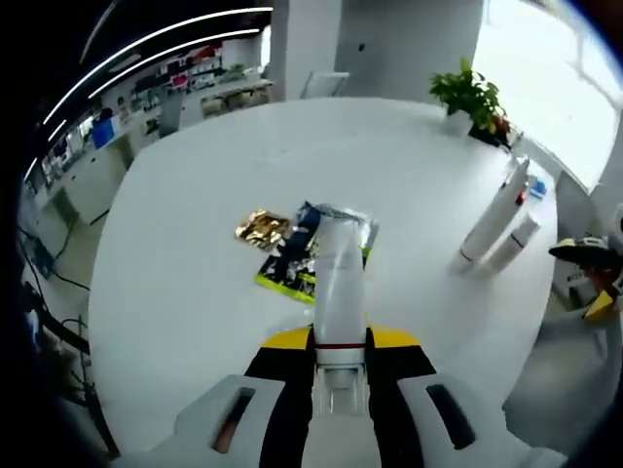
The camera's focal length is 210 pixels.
The spot at <370, 110> or the spot at <261, 184>: which one is farther away from the camera? The spot at <370, 110>.
How far does the spot at <256, 167> sit from the spot at <343, 71>? Roughly is fine. Approx. 3.10 metres.
The spot at <290, 345> — depth? Roughly is fine. Approx. 0.09 metres.
